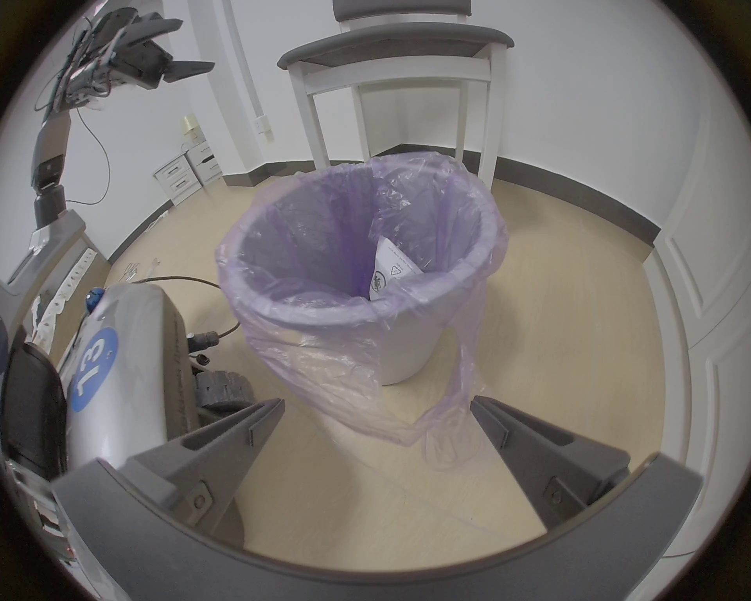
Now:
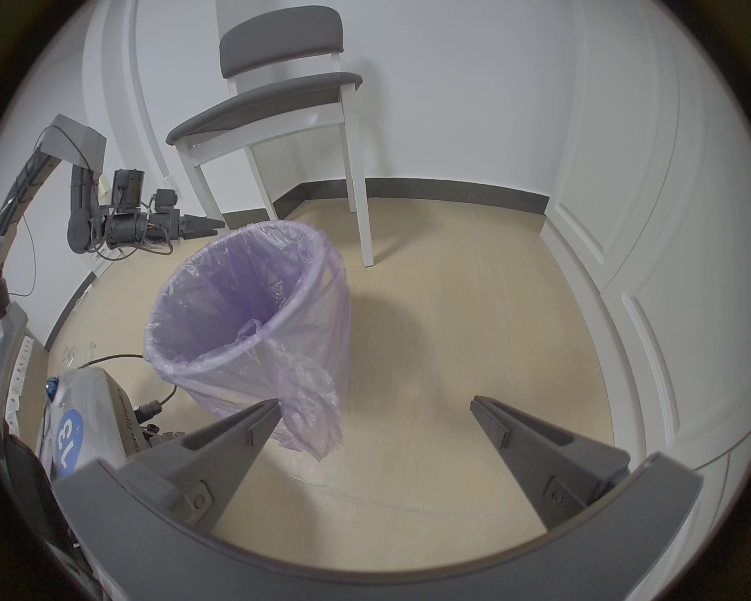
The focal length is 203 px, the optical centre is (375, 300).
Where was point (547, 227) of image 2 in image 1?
[652, 259]
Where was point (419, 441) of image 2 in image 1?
[491, 449]
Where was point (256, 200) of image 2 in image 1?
[355, 151]
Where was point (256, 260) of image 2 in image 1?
[375, 203]
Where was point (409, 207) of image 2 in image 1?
[516, 193]
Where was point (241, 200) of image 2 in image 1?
[342, 147]
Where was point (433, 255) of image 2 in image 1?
[540, 252]
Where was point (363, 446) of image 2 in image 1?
[433, 438]
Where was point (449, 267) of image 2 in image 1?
[556, 270]
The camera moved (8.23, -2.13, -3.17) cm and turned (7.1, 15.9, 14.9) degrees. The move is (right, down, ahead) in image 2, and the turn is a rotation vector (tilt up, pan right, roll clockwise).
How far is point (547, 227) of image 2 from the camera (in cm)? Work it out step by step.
Same point in image 1: (652, 259)
Lens distortion: too large to triangulate
Depth by eye ≈ 55.5 cm
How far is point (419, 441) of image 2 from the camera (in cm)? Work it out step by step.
Same point in image 1: (491, 449)
Lens distortion: too large to triangulate
Depth by eye ≈ 27.0 cm
